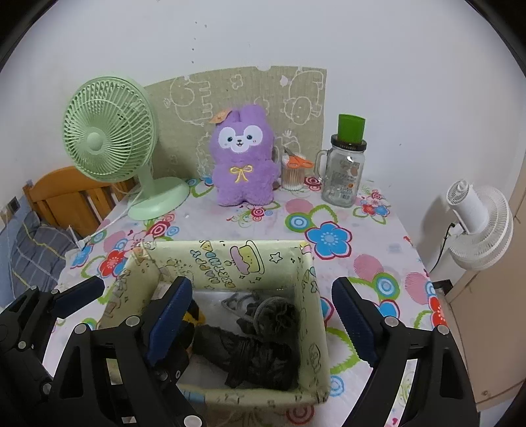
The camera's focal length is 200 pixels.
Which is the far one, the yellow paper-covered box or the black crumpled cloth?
The yellow paper-covered box
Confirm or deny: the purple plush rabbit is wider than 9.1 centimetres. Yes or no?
Yes
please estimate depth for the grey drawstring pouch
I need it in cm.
Approximately 17.5 centimetres
